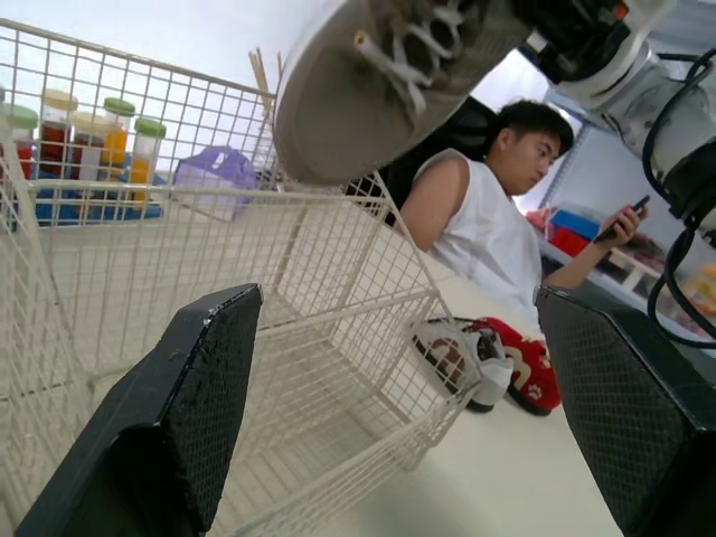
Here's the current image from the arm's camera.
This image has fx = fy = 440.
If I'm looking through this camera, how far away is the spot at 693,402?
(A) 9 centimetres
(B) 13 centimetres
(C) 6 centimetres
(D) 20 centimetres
C
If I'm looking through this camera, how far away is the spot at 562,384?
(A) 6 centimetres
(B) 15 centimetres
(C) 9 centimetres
C
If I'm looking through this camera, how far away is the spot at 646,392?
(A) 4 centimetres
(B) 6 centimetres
B
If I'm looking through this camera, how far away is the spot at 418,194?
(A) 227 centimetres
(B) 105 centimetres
B
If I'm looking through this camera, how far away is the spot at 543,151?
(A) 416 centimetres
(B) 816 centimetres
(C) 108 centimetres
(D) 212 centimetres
C
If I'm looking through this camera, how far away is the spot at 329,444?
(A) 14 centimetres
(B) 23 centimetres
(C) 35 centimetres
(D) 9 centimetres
C
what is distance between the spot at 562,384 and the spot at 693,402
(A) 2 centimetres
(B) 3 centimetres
B
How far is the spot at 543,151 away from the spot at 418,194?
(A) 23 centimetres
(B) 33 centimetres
B
